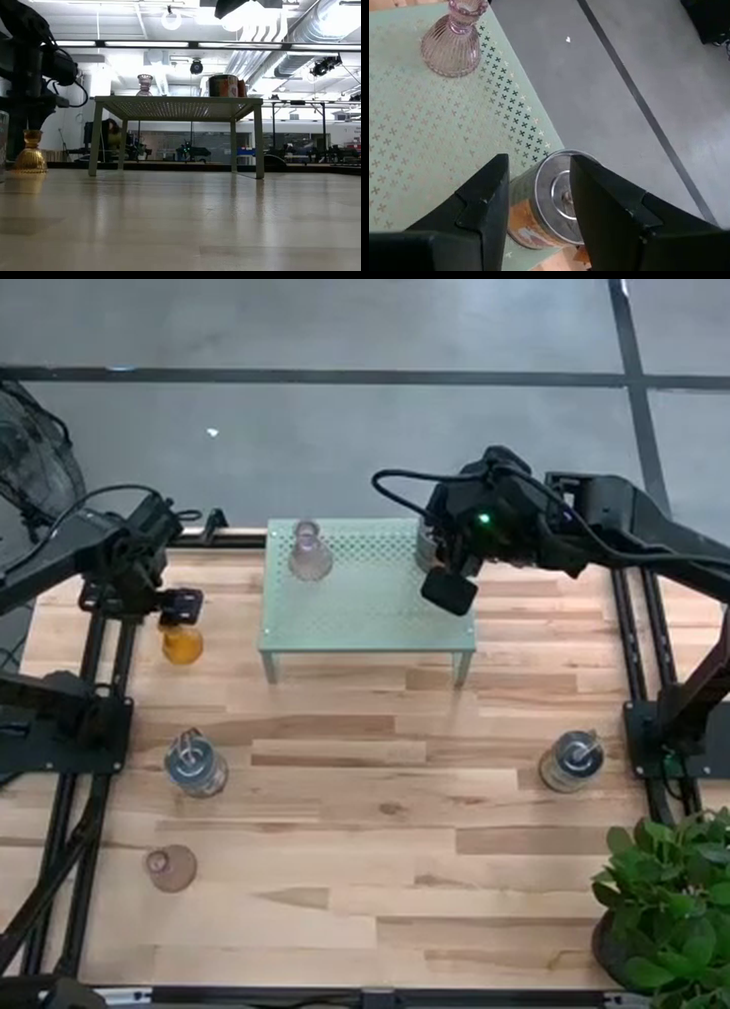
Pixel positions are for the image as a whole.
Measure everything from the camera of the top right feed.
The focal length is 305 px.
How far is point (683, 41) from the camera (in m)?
2.318
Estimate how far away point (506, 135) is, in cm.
33.8
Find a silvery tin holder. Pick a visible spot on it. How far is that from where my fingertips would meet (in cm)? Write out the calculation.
Where the fingertips would meet: at (545, 165), depth ≈ 10.9 cm
Silvery tin holder: at (550, 202), depth ≈ 23.5 cm
Ahead = object depth - fingertip depth = 23.5 - 10.9 = 12.6 cm
Right of the fingertips ≈ 1.6 cm
Down from the fingertips ≈ 5.1 cm
Total distance = sqrt(ahead^2 + right^2 + down^2) = sqrt(12.6^2 + 1.6^2 + 5.1^2) = 13.7 cm
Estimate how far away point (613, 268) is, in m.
0.072
